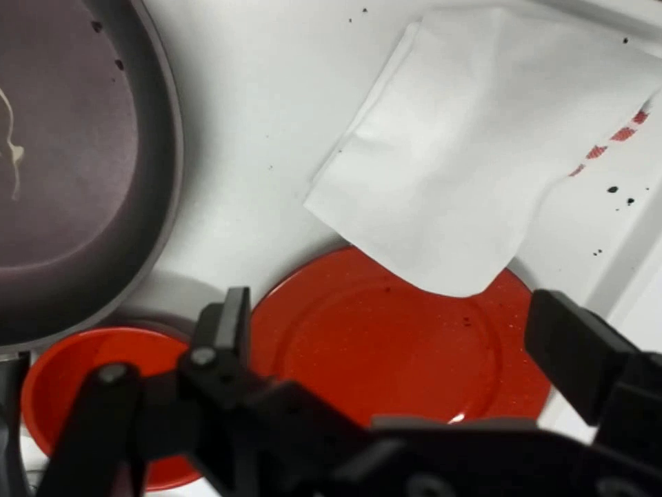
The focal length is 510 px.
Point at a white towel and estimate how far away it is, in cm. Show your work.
Location: (507, 90)
Edge pixels: (394, 52), (549, 188)
Span in pixels = sqrt((549 - 394)^2 + (188 - 52)^2) = 206 px
True span: about 13.3 cm
Distance = focal length * true span / span in pixels = 510 * 13.3 / 206 = 32.9 cm
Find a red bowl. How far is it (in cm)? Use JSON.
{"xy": [148, 349], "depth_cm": 40.3}
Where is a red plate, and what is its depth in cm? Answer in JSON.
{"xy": [399, 351], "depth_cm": 42.8}
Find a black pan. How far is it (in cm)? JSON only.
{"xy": [16, 140], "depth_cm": 35.5}
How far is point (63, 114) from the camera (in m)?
0.348
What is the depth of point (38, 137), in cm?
35.4
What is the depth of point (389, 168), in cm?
36.2
